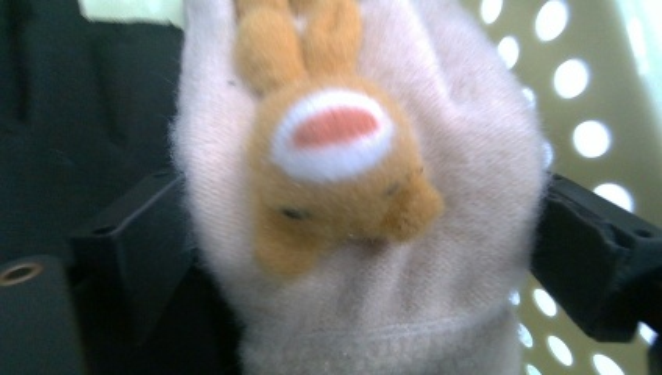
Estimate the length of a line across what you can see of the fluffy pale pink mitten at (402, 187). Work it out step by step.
Actual size ≈ 8.3 cm
Opposite edges: (188, 187), (544, 187)
Size in pixels = 544 - 188 = 356 px
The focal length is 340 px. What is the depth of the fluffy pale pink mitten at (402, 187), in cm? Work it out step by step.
Depth = focal length * actual size / size in pixels = 340 * 8.3 / 356 = 7.9 cm
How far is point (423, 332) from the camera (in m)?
0.073
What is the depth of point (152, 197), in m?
0.075
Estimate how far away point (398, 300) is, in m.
0.075
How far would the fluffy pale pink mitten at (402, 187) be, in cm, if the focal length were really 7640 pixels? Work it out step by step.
Depth = focal length * actual size / size in pixels = 7640 * 8.3 / 356 = 178.1 cm
